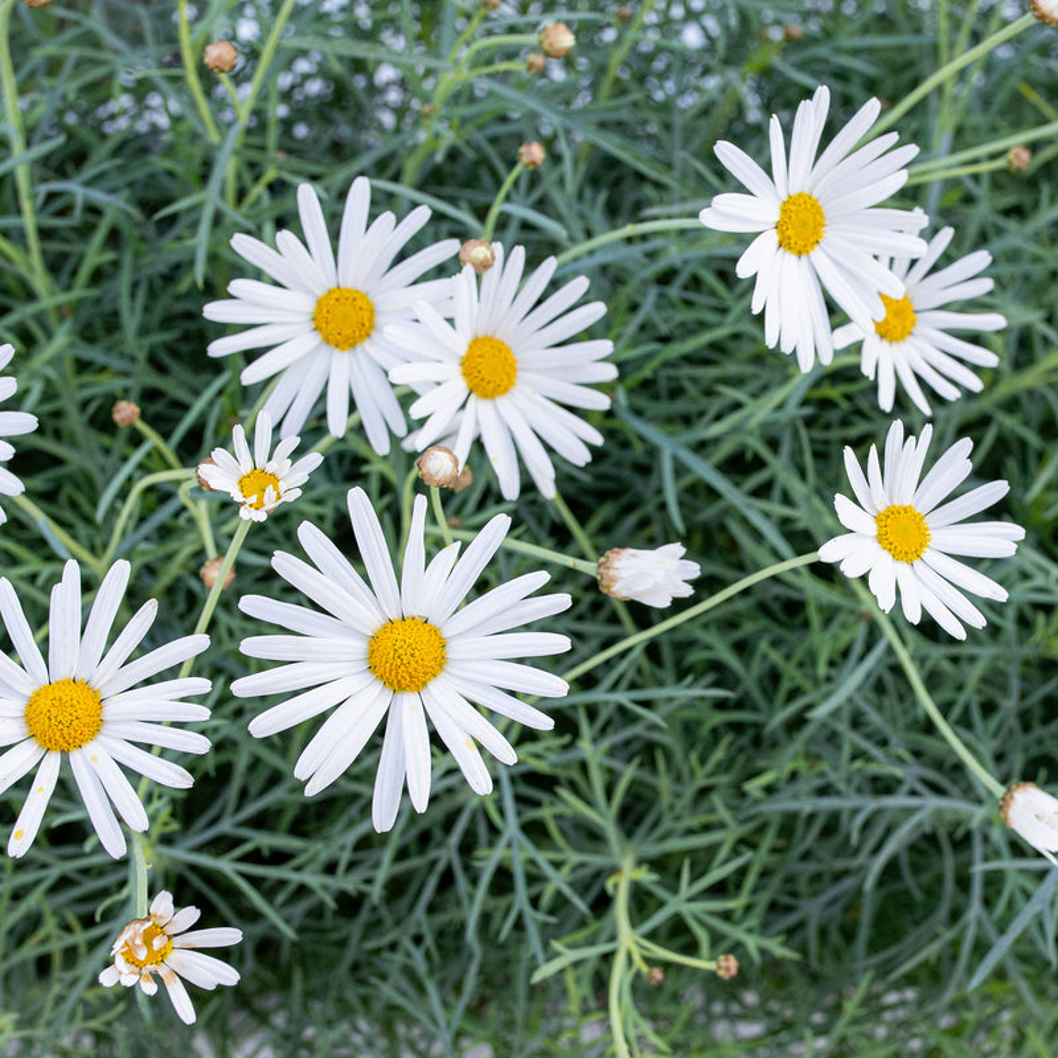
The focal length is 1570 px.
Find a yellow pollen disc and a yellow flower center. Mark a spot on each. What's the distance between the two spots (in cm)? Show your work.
Yellow pollen disc: pixel (406, 653), depth ~ 27.7 cm
Yellow flower center: pixel (64, 714), depth ~ 27.3 cm
Difference in the image plane ~ 6.0 cm
Depth difference = 27.7 - 27.3 = 0.4 cm
Total distance = sqrt(difference in the image plane**2 + depth difference**2) = sqrt(6.0**2 + 0.4**2) = 6.0 cm
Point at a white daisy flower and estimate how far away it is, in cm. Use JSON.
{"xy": [401, 657], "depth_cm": 27.7}
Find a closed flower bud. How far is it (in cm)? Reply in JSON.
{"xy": [647, 574], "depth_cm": 28.5}
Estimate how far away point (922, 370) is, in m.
0.316
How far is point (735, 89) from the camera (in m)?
0.378
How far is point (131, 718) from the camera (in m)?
0.272
